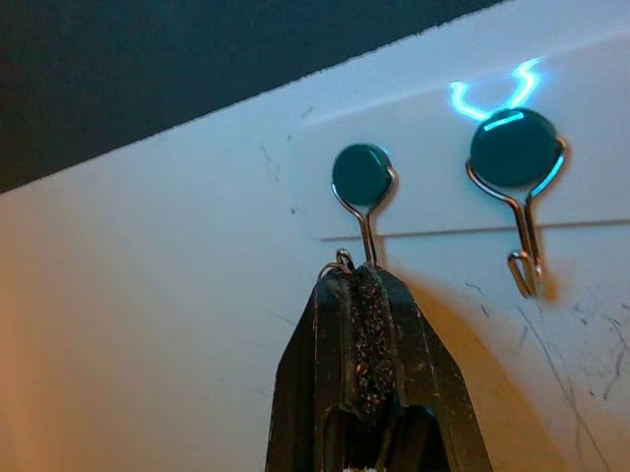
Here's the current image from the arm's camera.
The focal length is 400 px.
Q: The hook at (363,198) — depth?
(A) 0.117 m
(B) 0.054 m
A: (A)
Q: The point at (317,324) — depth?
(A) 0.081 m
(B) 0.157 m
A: (A)
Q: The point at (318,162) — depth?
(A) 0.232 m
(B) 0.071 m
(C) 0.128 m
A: (C)
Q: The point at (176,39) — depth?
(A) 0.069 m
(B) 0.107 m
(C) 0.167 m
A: (C)
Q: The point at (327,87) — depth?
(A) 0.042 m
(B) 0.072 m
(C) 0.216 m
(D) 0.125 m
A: (D)
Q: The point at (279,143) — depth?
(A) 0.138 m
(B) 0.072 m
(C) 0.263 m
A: (A)
